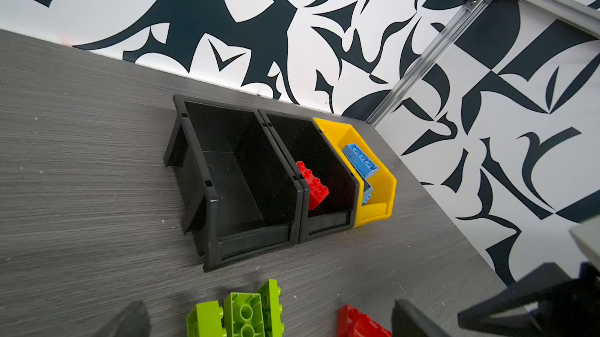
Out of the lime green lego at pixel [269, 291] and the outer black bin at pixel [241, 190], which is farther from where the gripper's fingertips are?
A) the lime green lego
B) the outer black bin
B)
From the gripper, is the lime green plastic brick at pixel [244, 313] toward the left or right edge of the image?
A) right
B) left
B)
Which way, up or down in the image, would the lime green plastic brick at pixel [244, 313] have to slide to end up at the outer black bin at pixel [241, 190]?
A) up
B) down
A)
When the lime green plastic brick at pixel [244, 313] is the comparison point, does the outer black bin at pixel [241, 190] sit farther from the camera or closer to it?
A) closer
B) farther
B)
